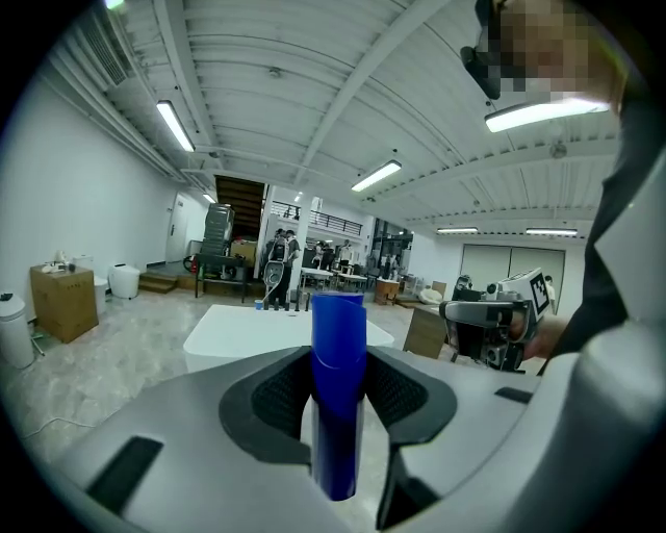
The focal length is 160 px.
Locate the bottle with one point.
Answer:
[338, 415]

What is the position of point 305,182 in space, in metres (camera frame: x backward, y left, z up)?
(-3.580, 0.764, 2.127)

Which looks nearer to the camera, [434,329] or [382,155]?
[434,329]

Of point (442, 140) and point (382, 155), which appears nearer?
point (442, 140)

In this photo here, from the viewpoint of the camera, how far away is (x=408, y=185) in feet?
9.205

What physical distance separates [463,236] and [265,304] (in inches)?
263.28

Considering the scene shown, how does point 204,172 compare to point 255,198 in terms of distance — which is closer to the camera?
point 204,172

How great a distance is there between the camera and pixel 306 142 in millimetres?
2121

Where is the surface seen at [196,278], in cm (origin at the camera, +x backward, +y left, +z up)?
(-245.9, 271.2, -19.3)

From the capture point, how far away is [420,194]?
313.5cm

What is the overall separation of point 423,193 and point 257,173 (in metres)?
3.850

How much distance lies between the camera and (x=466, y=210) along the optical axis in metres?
3.178

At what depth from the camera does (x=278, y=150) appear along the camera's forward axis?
238.7cm

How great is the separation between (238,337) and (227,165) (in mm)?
3832

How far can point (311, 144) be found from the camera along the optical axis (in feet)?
6.599

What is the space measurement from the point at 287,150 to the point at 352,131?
1275 mm

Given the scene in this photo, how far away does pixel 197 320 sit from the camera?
1805 millimetres

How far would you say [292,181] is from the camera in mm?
3464
